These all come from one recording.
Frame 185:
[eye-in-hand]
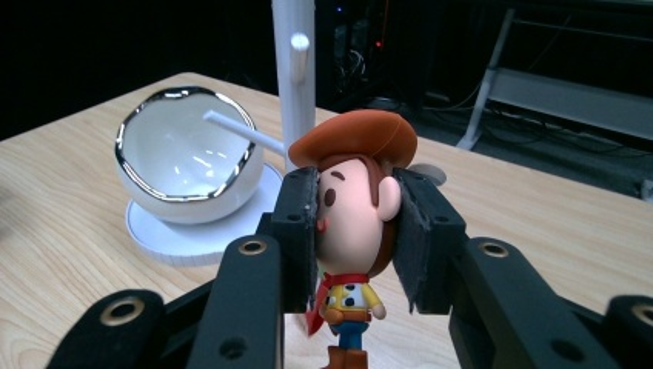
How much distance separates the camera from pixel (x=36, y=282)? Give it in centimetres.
29.6 cm, roughly.
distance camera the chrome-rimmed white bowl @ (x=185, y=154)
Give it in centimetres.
It's 36.0 cm away.
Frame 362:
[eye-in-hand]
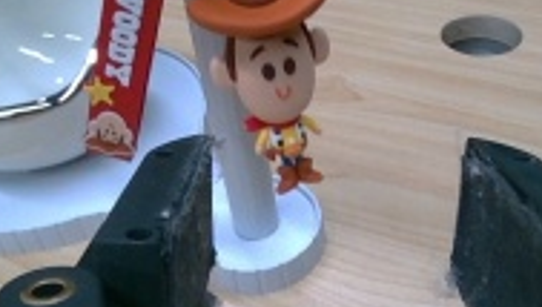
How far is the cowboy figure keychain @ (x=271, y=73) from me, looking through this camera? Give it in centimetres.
About 18.0 cm from the camera.
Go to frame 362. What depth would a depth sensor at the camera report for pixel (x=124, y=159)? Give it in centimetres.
About 21.5 cm from the camera.
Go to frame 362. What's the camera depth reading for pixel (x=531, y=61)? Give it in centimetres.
Pixel (x=531, y=61) sits about 36.3 cm away.
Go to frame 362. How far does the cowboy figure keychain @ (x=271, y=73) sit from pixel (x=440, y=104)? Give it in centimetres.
Just about 18.7 cm.
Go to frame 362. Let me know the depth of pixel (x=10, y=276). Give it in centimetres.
I'd estimate 28.6 cm.
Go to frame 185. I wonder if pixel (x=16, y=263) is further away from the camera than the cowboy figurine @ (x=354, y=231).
yes
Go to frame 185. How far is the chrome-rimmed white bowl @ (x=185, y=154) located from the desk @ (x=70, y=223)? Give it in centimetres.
They're about 14.3 cm apart.
